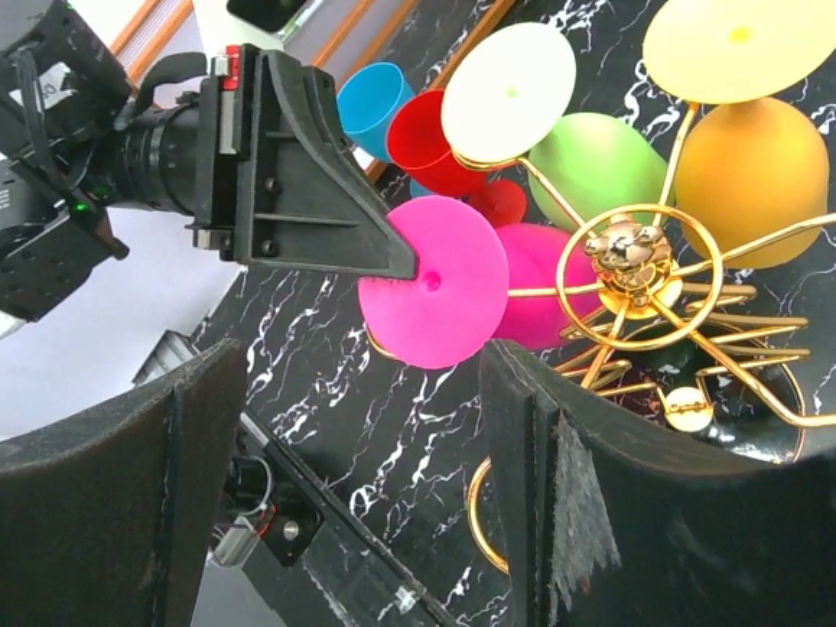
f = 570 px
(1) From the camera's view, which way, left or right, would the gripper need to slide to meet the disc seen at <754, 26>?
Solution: right
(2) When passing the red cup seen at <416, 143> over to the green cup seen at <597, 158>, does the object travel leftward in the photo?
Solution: no
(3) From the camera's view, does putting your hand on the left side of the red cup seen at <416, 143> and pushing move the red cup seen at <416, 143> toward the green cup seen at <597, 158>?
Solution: yes
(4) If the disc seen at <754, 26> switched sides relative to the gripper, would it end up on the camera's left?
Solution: yes
